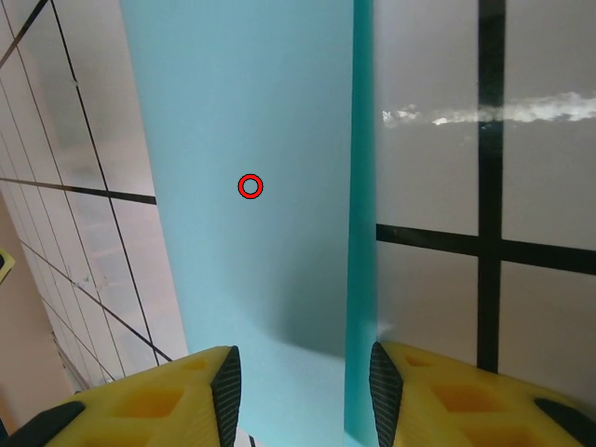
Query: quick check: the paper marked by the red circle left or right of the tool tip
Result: left
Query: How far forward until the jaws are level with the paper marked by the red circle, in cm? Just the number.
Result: 3.3
